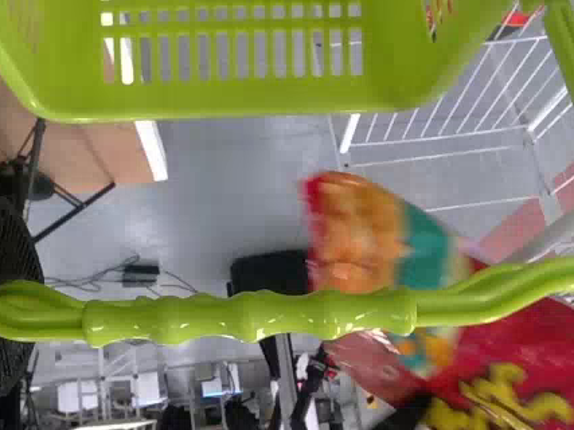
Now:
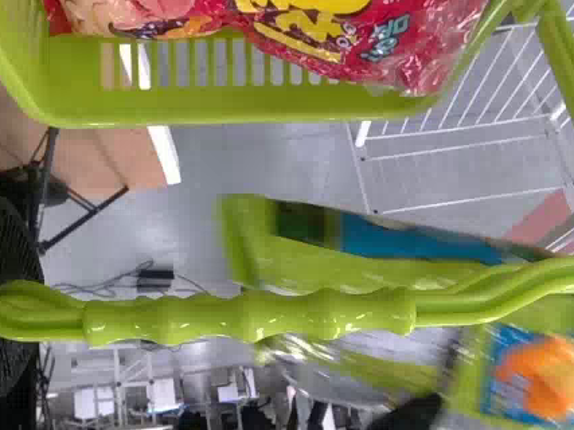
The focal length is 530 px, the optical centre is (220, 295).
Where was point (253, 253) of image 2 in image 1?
moved
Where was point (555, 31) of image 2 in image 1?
moved
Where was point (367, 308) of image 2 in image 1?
moved
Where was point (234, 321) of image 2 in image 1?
moved
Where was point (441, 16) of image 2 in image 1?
moved
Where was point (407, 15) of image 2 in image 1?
moved
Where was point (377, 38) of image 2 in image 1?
moved
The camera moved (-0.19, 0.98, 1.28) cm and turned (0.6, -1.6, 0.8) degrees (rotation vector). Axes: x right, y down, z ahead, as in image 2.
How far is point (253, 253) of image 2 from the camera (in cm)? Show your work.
Match in image 1: it moved, so can't triangulate
Depth by eye ≈ 21.7 cm
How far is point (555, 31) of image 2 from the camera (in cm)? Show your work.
Match in image 1: it moved, so can't triangulate
Depth by eye ≈ 20.8 cm
